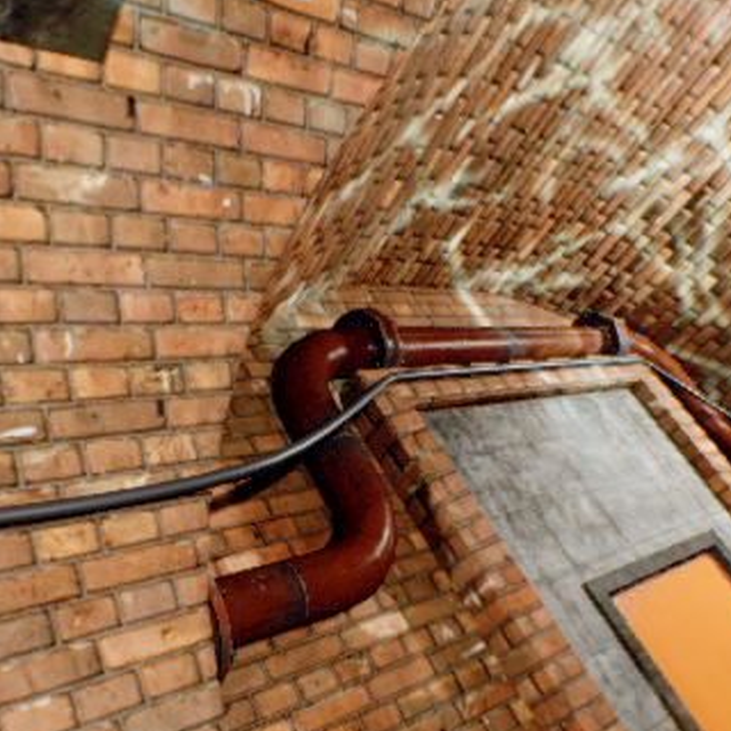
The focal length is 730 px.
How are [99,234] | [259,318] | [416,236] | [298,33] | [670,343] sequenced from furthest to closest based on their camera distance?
[670,343] > [416,236] > [259,318] > [298,33] > [99,234]

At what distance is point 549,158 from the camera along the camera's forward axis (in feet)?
13.0

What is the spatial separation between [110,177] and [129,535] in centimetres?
89

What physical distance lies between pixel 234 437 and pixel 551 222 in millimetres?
2501

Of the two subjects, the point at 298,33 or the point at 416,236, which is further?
the point at 416,236

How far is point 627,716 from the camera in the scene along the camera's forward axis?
8.58 feet

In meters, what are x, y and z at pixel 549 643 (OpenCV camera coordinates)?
(0.67, 1.01, 2.56)

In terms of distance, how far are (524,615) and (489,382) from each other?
1.31 metres

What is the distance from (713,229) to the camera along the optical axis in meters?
4.66

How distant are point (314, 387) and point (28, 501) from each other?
138 centimetres

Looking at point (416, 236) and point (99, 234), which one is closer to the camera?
point (99, 234)

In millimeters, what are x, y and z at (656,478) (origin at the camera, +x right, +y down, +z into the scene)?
(1564, 638, 3997)

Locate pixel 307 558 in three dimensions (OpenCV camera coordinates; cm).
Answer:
(-19, 62, 225)

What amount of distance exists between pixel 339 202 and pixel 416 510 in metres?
1.25

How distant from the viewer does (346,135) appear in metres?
2.40

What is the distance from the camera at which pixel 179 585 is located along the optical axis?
175cm

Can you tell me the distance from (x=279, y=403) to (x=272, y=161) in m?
0.98

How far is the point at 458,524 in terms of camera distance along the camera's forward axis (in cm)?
276

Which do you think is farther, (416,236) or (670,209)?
(670,209)

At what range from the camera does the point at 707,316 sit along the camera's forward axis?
4987mm

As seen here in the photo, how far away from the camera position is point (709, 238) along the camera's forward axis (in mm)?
4698

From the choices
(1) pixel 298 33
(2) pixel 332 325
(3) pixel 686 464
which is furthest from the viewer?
(3) pixel 686 464

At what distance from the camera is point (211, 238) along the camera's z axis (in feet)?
6.80
